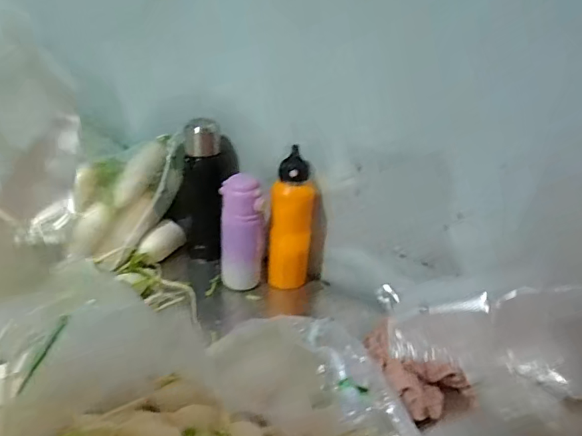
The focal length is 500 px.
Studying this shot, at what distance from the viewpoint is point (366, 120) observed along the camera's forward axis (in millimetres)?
815

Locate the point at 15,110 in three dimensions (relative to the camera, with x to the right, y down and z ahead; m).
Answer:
(-0.165, -0.065, 0.298)

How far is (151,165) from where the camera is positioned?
95.9 cm

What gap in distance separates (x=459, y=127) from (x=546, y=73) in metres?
0.17

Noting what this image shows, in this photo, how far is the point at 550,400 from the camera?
68.2 cm

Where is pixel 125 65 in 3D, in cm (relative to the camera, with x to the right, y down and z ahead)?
(-30.6, -28.3, 92.3)

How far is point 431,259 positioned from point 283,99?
37.6 centimetres

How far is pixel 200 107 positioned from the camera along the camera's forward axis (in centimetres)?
93.9

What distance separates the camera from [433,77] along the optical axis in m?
0.72

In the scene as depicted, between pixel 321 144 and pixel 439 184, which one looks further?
pixel 321 144

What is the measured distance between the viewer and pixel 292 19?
0.83 m

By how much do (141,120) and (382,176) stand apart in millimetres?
482

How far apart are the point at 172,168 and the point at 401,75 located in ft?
1.57

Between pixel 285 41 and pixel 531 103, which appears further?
pixel 285 41

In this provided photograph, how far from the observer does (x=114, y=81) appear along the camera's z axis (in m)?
0.94

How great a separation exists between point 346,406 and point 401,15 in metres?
0.55

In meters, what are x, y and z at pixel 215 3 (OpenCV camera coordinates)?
(-0.130, -0.368, 0.854)

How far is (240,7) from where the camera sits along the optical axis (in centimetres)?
84.7

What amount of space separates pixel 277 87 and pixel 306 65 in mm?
65

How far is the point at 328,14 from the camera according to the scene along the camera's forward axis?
80.1 centimetres

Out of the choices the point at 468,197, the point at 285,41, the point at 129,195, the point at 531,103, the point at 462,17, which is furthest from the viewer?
the point at 129,195

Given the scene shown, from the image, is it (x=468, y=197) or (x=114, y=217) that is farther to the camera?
(x=114, y=217)

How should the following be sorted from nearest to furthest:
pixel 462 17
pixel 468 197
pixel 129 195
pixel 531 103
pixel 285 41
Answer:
pixel 531 103 < pixel 462 17 < pixel 468 197 < pixel 285 41 < pixel 129 195
